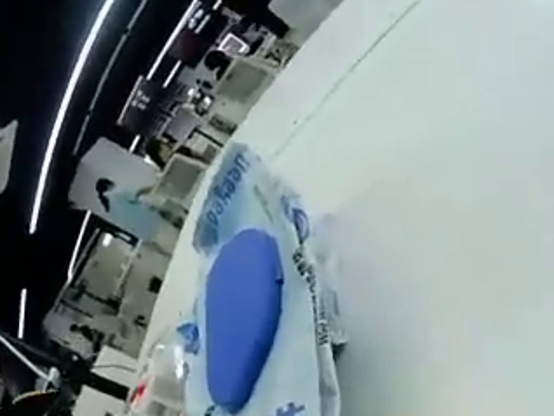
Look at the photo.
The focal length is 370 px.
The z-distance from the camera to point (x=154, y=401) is 25.6 centimetres.
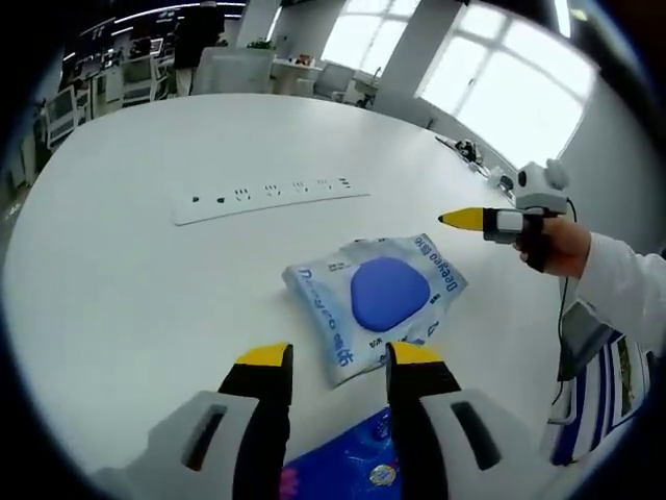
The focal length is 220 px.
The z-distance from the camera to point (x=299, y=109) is 56.4 centimetres.
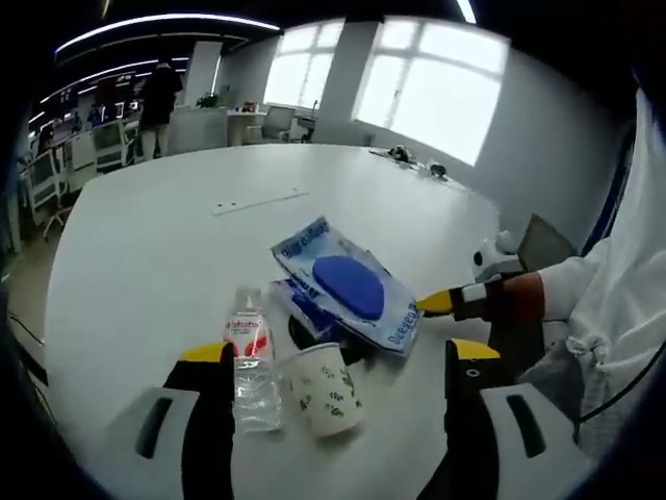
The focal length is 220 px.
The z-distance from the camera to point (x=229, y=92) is 422.7 centimetres.
